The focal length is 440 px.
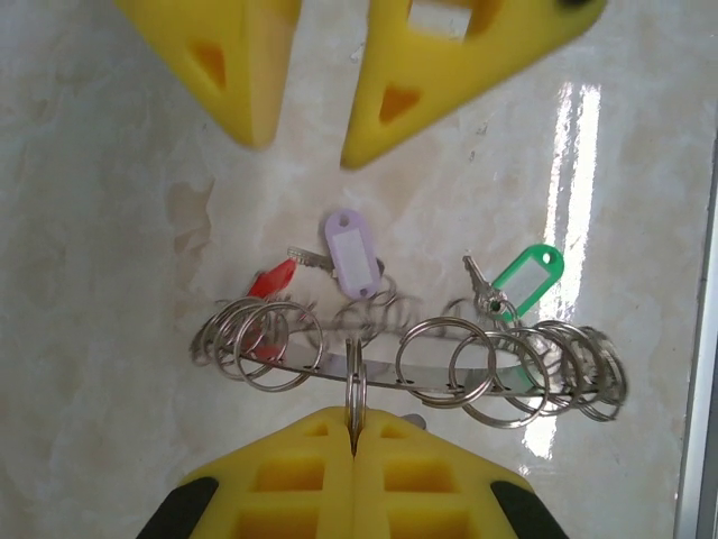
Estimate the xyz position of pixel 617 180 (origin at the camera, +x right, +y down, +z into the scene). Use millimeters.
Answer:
(141, -49, 232)

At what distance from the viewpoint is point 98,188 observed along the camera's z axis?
249mm

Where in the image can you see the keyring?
(381, 376)

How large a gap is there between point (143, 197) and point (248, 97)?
0.693 ft

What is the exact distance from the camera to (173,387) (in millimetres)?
243

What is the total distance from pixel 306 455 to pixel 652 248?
9.17 inches

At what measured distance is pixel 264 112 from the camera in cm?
7.1

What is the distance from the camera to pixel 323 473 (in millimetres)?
71

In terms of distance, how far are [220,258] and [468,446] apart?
167 mm

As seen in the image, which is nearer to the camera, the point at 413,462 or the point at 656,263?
the point at 413,462

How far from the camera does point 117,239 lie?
0.811 ft

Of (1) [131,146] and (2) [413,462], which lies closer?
(2) [413,462]

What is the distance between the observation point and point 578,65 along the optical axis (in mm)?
235

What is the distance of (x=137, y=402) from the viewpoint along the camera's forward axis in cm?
24.4

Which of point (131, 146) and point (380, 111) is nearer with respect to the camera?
point (380, 111)

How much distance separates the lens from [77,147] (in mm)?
250

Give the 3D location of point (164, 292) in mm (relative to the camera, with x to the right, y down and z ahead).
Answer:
(-104, 11, 245)
